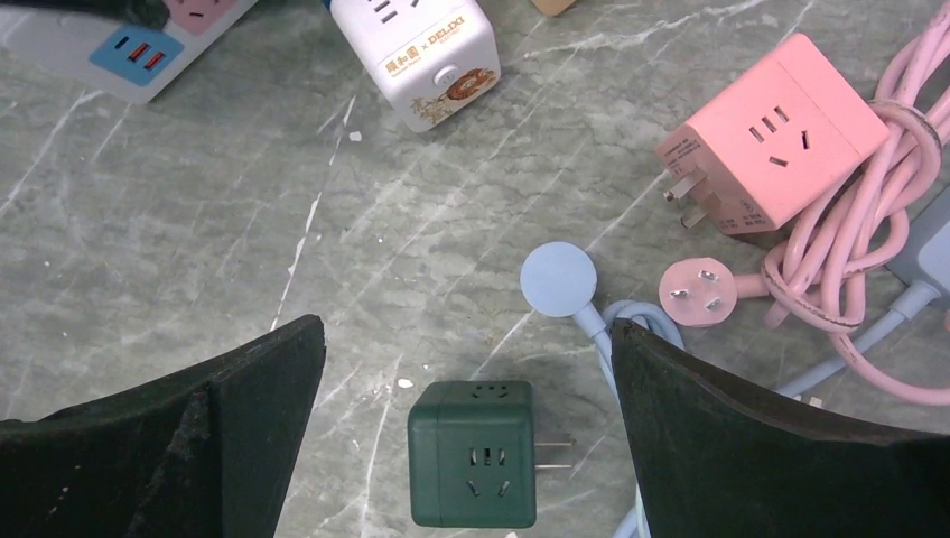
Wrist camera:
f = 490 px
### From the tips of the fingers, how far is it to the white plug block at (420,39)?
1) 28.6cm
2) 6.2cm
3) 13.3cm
3) 13.3cm

